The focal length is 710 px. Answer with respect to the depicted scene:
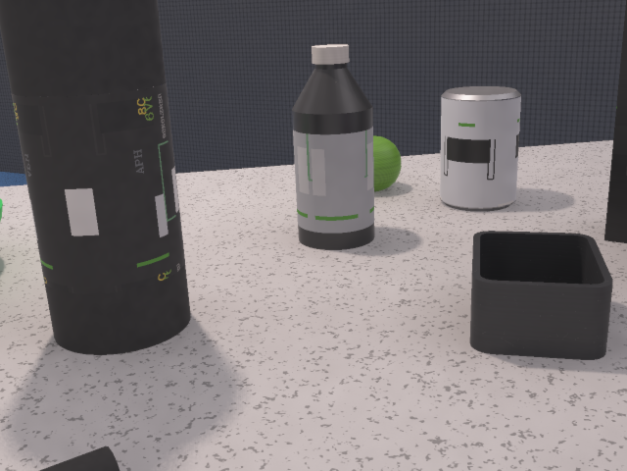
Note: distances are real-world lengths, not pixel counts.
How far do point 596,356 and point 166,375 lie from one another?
0.244 metres

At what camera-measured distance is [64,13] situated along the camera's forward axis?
371mm

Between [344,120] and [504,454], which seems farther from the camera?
[344,120]

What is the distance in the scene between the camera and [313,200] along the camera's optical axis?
1.919ft

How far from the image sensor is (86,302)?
423 mm

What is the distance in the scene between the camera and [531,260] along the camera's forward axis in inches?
18.96

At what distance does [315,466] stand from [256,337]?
137 millimetres

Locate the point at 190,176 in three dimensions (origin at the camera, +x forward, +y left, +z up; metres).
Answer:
(0.869, 0.150, 0.072)

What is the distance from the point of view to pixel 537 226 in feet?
2.069

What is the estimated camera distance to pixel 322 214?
58.5 cm

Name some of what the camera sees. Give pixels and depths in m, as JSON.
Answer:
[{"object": "can", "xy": [479, 147], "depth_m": 0.656}, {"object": "tray", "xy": [539, 305], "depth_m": 0.397}, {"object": "bottle", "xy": [333, 156], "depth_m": 0.568}]

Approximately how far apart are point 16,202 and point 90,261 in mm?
422

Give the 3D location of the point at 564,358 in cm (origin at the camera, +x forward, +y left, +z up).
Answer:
(40.4, -14.3, -7.0)

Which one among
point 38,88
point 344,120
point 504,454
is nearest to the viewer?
point 504,454

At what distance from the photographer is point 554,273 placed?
48.1 cm

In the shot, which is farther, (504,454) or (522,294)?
(522,294)

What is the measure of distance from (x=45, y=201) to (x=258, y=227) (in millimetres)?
273

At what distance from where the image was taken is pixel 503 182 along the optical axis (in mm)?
669
